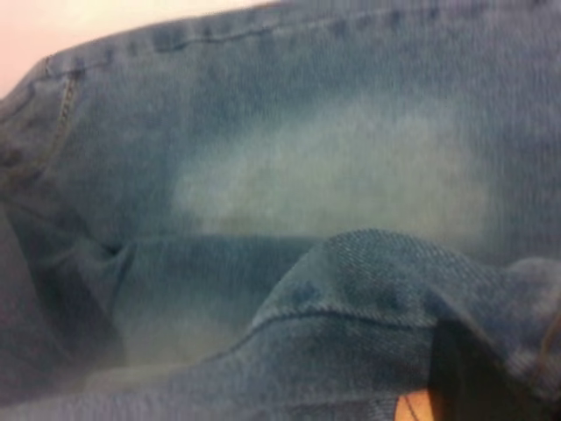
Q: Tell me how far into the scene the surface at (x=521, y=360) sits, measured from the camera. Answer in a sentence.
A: I'd estimate 11.5cm.
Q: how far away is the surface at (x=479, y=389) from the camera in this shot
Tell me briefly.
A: Close to 9.3cm.
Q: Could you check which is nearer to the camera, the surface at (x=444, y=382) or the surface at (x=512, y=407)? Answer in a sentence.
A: That's the surface at (x=512, y=407).
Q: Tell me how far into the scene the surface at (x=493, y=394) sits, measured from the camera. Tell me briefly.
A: Roughly 9.2cm.
